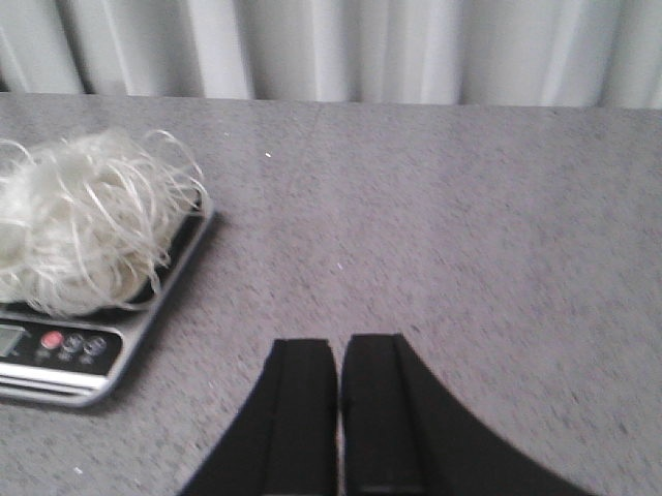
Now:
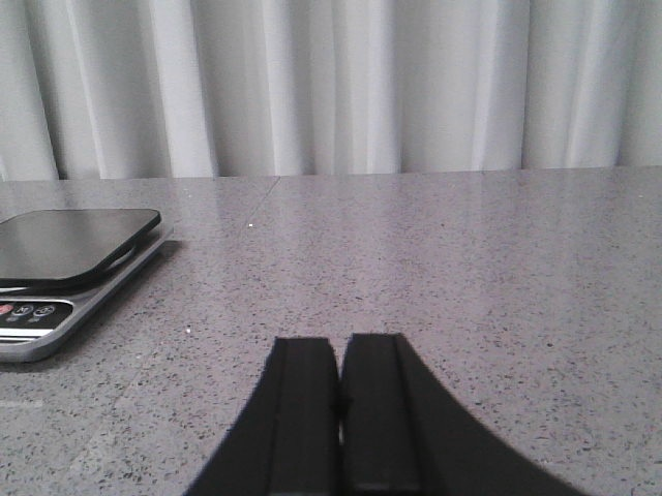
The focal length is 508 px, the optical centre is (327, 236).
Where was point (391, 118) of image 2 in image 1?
[455, 40]
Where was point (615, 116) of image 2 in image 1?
out of view
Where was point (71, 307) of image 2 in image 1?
[121, 340]
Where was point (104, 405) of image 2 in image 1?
[167, 475]
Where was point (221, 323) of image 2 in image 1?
hidden
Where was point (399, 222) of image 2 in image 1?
[458, 197]
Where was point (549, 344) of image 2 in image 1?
[620, 422]
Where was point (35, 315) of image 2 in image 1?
[86, 352]
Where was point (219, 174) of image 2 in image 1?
[256, 95]
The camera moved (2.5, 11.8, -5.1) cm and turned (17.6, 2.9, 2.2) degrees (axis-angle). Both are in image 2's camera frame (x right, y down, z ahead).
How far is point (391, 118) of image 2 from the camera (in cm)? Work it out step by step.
Same point in image 1: (455, 40)
Lens distortion: small
Without the rotation = (455, 40) rotated by (-17.6, -2.9, -2.2) degrees = (416, 202)
Shift in y = 202 - 118 = 84 px
Pixels from centre = 202 - 236 = -34 px
Depth = (focal length · move down - pixels from centre · move ahead) / shift = (508 · 11.8 - (-34) · (-5.1)) / 84 = (5994.4 - 173.4) / 84 = 5821 / 84 = 69.3 cm
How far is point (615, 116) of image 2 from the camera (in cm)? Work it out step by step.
Same point in image 1: out of view, so can't triangulate
Depth ≈ 66.1 cm
